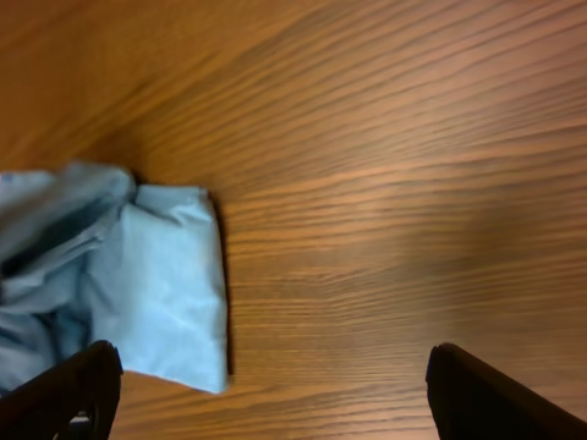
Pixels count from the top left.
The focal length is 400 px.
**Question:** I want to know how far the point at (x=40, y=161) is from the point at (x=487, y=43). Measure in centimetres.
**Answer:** 41.6 cm

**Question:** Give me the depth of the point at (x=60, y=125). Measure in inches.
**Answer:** 15.1 in

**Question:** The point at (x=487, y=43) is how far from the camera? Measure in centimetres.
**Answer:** 25.3 cm

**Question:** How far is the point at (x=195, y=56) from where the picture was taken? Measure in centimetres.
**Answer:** 32.3 cm

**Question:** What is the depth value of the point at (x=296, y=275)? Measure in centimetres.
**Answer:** 31.8 cm

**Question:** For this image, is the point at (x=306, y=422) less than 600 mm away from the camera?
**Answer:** Yes

